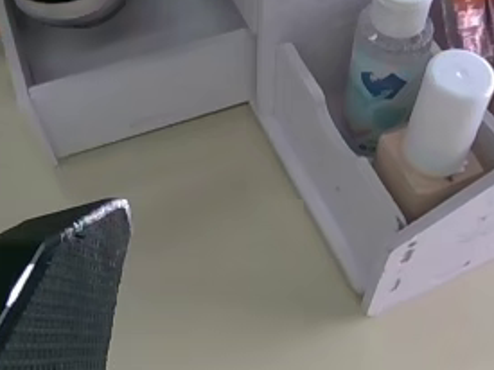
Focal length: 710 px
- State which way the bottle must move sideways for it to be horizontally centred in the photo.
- left
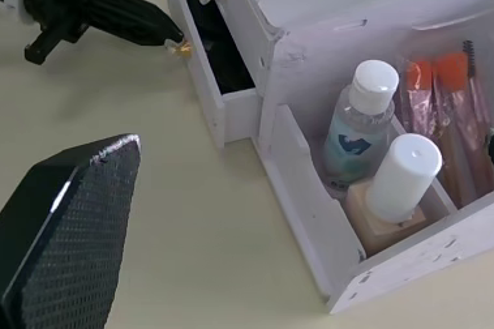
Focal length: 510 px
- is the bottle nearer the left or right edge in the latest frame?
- right
